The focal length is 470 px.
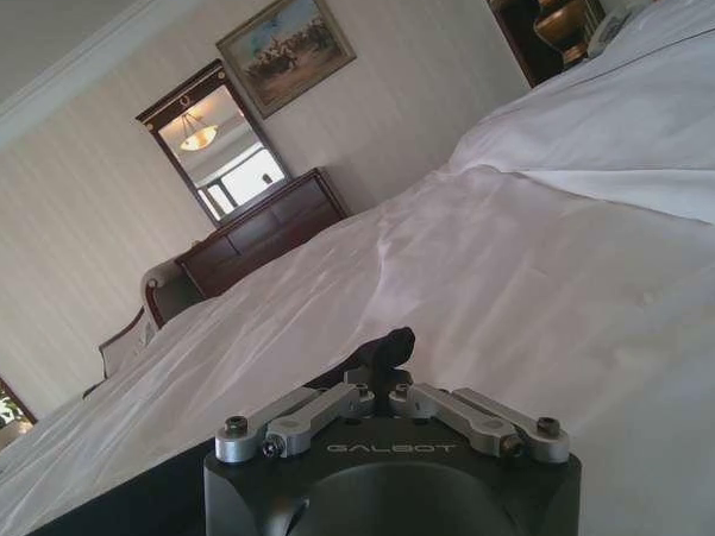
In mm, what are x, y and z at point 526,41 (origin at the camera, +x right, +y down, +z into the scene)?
(1122, -1511, 3099)

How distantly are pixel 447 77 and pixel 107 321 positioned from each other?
3.238m

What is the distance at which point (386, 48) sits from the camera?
325.9 cm

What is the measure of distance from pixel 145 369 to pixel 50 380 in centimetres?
359.2

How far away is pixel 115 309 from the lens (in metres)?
3.729

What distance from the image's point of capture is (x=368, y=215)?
1438mm

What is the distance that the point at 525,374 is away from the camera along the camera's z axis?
25.0 centimetres

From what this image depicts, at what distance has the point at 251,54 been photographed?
10.756ft

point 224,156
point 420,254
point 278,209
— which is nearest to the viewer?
point 420,254

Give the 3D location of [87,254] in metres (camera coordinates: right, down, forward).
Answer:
(-2.125, -0.102, 3.630)

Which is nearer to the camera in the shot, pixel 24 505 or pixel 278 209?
pixel 24 505

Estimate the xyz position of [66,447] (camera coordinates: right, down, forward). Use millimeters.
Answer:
(-487, 301, 767)

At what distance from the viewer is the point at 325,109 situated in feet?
11.037

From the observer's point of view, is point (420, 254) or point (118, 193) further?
point (118, 193)

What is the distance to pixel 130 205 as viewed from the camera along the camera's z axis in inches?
139.35

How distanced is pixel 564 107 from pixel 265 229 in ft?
8.614

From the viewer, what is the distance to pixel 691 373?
7.36 inches

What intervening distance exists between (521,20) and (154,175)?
9.192 feet

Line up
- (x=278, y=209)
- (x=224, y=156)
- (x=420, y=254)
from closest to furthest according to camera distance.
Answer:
(x=420, y=254) → (x=278, y=209) → (x=224, y=156)

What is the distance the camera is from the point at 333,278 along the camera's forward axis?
2.514 feet

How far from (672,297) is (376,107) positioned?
333.1 cm

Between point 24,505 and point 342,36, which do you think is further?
point 342,36

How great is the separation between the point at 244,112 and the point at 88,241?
1606mm
